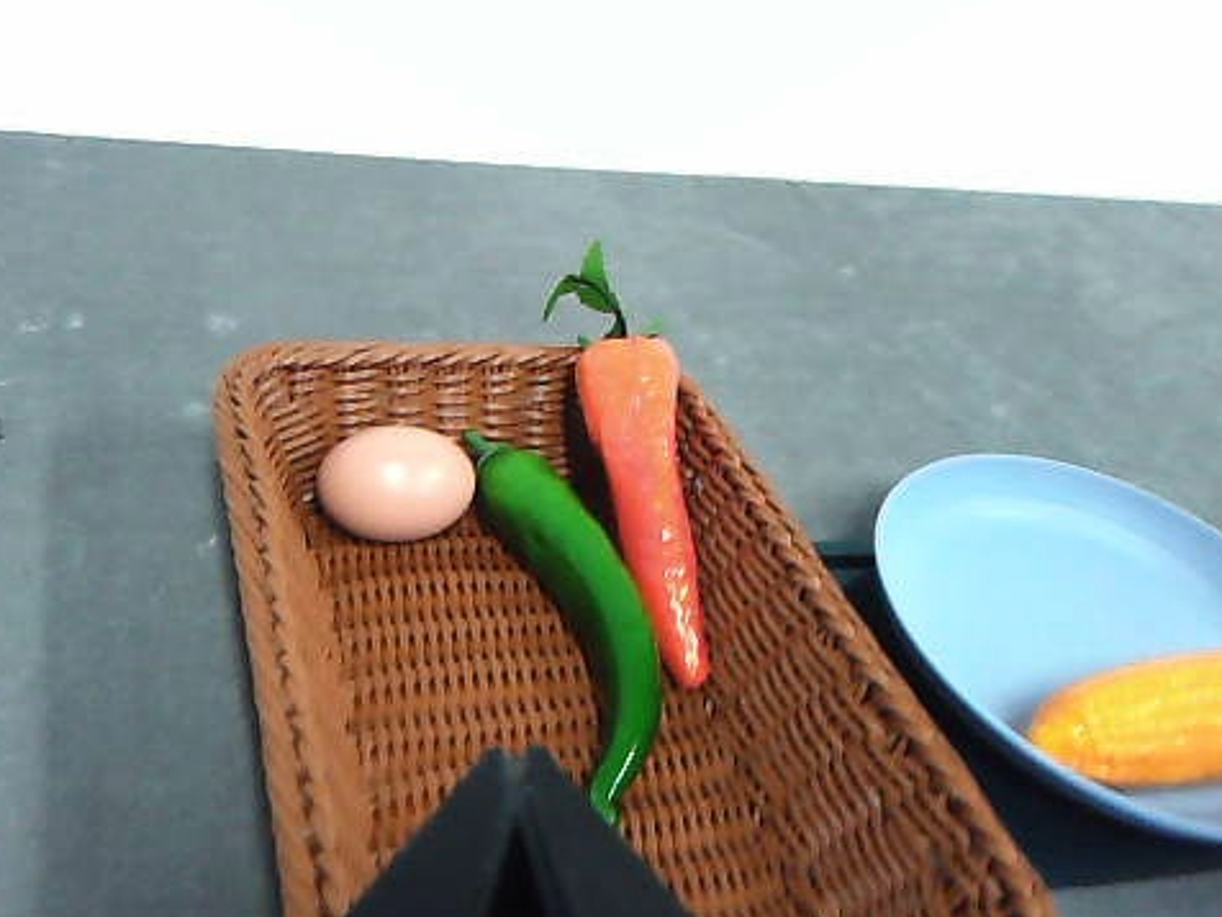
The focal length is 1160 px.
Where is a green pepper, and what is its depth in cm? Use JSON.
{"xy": [578, 576], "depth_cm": 41.8}
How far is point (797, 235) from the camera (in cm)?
77.8
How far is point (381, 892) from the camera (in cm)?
9.0
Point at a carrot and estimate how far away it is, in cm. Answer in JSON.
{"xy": [645, 491], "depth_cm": 43.5}
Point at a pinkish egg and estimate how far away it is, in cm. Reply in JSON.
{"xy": [396, 481], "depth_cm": 42.7}
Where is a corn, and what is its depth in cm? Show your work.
Pixel: (1187, 712)
Endpoints: (1171, 658), (1182, 783)
Size in the image = √((1182 − 1171)² + (783 − 658)²) = 125 px
Physical size ≈ 4.9 cm
Distance from the camera = focal length × physical size ÷ size in the image = 1160 × 4.9 ÷ 125 = 45.5 cm
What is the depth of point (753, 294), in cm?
69.8
